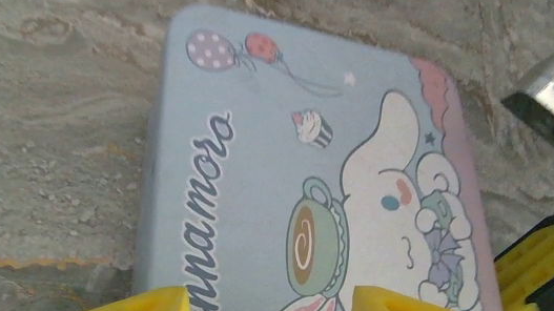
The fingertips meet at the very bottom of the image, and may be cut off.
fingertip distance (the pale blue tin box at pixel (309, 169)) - 6 centimetres
